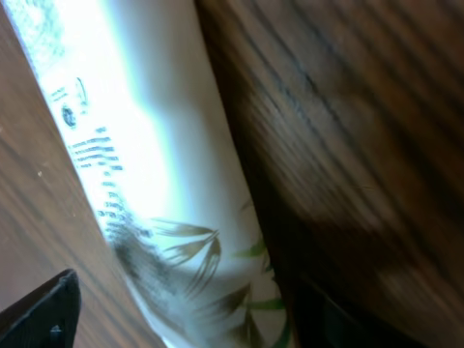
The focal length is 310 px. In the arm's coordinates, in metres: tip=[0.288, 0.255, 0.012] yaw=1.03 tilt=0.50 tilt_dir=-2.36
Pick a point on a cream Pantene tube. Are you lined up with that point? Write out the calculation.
Cream Pantene tube: at (116, 49)
Going straight down, the gripper lands at: (210, 256)
Gap right in the image ≈ -0.004 m
Gap up in the image ≈ 0.067 m
Image right, in the arm's axes = (cos(yaw), sin(yaw)) = (cos(1.03), sin(1.03)) = (0.515, 0.857)
Image up, in the arm's axes = (-sin(yaw), cos(yaw)) = (-0.857, 0.515)
Move = gap right × image right + gap up × image up = -0.004 × (0.515, 0.857) + 0.067 × (-0.857, 0.515) = (-0.059, 0.031) m
Target = tip + move = (0.288, 0.255) + (-0.059, 0.031) = (0.229, 0.286) m
Length of the move = √((-0.059)² + 0.031²) = 0.067 m
Lined up (within 0.02 m)? 0.067 ≥ 0.02, so no
